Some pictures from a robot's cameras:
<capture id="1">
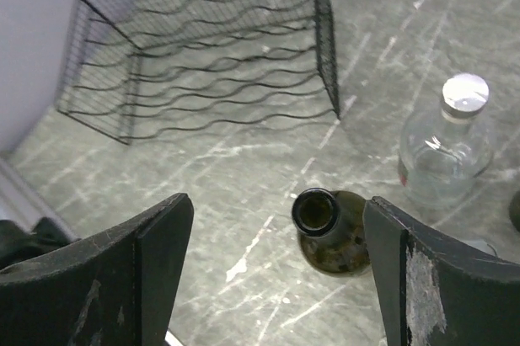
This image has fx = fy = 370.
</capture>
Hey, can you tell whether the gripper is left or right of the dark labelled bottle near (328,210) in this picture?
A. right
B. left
B
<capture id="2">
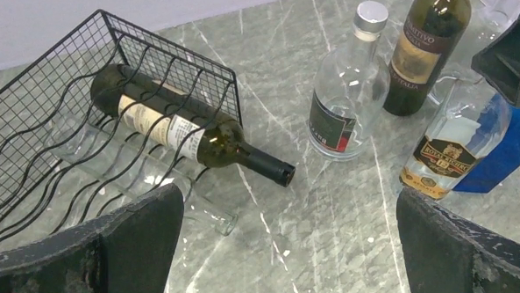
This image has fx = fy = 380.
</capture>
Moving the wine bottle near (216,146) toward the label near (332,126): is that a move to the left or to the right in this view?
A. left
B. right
B
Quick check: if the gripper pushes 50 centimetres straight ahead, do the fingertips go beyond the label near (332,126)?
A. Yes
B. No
A
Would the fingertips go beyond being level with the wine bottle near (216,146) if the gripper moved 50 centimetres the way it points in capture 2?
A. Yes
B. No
A
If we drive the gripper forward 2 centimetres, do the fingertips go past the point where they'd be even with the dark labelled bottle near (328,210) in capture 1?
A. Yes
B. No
B
